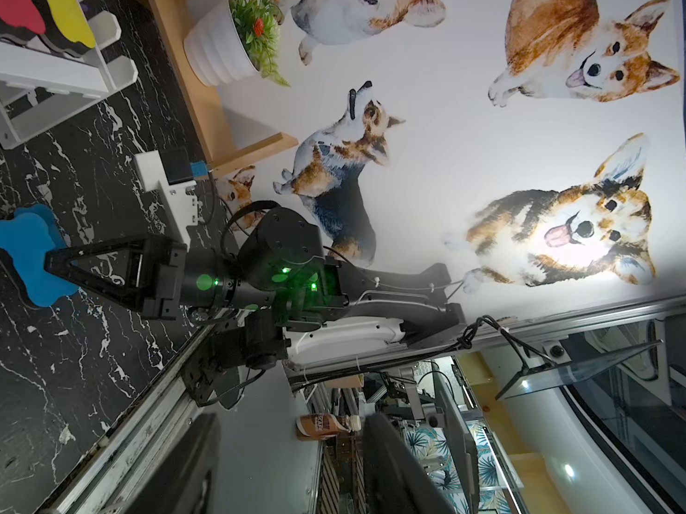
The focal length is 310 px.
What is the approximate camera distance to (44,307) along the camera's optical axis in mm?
272

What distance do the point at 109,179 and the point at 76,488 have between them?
0.35m

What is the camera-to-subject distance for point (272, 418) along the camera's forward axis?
706mm

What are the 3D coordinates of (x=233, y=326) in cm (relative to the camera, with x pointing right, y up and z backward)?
(-22.7, -13.4, -61.1)

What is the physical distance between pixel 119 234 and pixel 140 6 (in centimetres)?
49.2

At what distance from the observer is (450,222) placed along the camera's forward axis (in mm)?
759

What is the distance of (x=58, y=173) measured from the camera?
1.045 feet

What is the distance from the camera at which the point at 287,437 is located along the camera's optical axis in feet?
2.50

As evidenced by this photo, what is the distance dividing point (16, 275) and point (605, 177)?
96.4 cm

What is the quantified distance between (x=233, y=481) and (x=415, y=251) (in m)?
0.58

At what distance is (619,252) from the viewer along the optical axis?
75.5 centimetres

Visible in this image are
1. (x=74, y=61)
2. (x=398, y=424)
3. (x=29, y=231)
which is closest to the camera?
(x=74, y=61)

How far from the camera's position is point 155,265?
268 mm

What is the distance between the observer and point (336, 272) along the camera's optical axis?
1.289 ft

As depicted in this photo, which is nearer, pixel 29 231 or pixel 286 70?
pixel 29 231

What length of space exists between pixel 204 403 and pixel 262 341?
129mm

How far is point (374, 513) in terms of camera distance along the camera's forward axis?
0.289 feet

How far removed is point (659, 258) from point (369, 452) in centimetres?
91.8

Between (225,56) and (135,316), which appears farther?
(225,56)

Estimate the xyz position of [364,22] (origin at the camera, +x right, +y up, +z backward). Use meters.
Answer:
(0.041, 0.459, -0.659)

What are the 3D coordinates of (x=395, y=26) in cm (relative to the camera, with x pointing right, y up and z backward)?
(10.2, 44.4, -66.0)

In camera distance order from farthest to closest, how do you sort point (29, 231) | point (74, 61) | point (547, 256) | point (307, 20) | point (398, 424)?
point (398, 424) → point (547, 256) → point (307, 20) → point (29, 231) → point (74, 61)

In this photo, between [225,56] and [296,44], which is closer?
[225,56]
